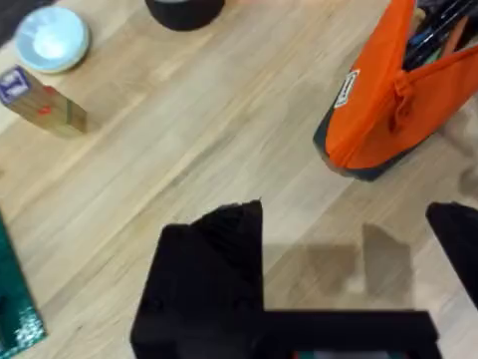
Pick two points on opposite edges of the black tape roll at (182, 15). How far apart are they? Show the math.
Real size ~ 7.2 cm
Edge pixels: (152, 15), (217, 15)
Size in pixels = 217 - 152 = 65 px
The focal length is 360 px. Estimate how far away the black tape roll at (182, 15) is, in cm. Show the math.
Depth = focal length * real size / size in pixels = 360 * 7.2 / 65 = 39.9 cm
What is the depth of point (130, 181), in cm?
38.2
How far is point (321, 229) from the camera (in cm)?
35.8
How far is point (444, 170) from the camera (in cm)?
36.4
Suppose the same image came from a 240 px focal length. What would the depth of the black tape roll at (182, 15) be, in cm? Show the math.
Depth = focal length * real size / size in pixels = 240 * 7.2 / 65 = 26.6 cm
